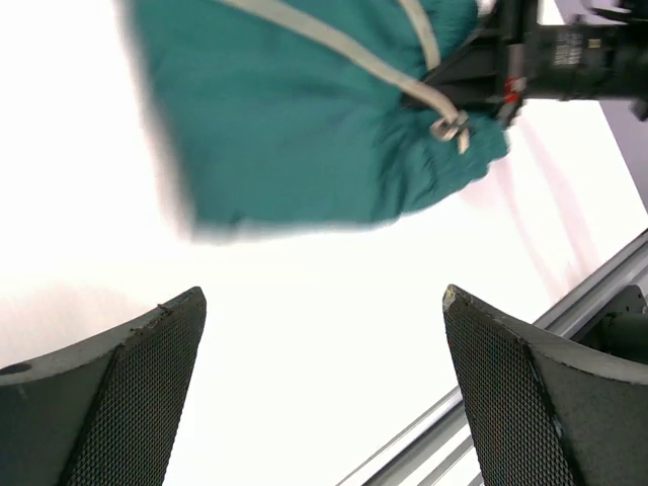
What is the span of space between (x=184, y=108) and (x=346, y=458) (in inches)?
10.27

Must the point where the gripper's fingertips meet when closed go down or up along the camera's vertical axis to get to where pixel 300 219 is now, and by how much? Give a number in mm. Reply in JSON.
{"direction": "up", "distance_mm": 34}

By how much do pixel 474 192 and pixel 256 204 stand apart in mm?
235

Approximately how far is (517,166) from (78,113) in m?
0.422

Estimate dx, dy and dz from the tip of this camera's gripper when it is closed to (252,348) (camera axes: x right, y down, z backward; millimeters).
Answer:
(-46, 52, -106)

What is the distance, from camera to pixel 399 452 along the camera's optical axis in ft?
0.955

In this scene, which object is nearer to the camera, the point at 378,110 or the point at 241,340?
the point at 241,340

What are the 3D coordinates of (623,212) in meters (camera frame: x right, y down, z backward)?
(0.416, -0.040, -0.542)

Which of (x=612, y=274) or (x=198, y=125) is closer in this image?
(x=198, y=125)

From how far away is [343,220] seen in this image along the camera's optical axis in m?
0.308

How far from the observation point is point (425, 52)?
13.12 inches

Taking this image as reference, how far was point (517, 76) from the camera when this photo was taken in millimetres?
294

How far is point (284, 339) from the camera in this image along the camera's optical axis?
0.268 meters

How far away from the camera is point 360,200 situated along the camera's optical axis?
1.021ft

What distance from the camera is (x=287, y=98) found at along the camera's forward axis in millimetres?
288

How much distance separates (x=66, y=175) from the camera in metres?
0.225

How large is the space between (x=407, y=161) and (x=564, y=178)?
0.289 metres

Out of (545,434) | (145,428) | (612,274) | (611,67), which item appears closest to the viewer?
(545,434)

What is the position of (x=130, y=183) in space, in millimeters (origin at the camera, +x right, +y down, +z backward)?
(-120, -35, -241)

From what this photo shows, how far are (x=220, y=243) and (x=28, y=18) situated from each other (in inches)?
6.80

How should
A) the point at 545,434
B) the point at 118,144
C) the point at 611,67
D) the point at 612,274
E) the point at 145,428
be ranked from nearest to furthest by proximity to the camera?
the point at 545,434 < the point at 145,428 < the point at 118,144 < the point at 611,67 < the point at 612,274

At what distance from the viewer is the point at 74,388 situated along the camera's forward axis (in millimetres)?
73

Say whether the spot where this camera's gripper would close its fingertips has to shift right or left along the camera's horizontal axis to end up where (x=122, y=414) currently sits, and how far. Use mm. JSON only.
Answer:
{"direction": "left", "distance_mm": 45}

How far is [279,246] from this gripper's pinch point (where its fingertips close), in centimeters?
13.6

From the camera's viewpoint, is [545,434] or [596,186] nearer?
[545,434]

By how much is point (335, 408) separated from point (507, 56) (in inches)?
11.41

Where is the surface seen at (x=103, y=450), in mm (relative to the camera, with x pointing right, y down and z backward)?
(-47, 44, -82)
